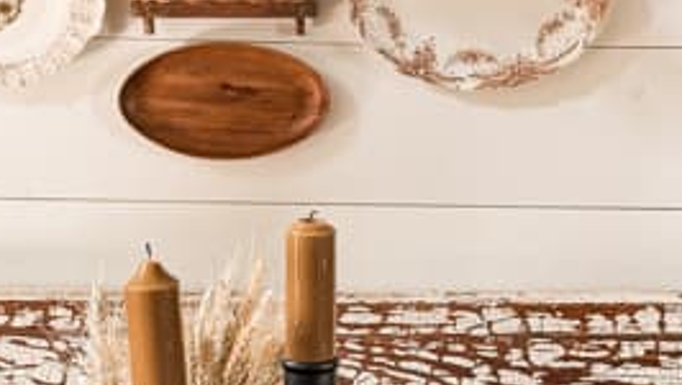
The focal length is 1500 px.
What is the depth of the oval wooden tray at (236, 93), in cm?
210.0
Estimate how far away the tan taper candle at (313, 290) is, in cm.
99.3
